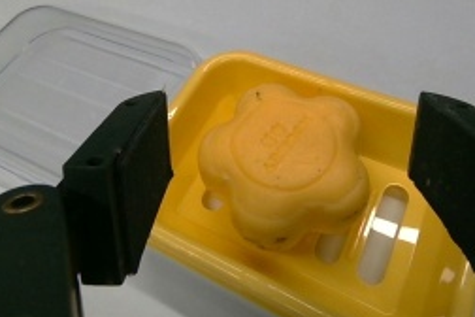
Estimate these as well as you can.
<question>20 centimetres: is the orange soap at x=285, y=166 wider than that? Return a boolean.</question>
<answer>false</answer>
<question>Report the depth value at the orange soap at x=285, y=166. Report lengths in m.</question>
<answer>0.143 metres from the camera.</answer>
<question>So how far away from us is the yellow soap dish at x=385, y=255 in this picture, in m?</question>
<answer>Maybe 0.160 metres.</answer>
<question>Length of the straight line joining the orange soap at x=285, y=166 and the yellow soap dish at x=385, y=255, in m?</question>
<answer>About 0.058 metres.</answer>
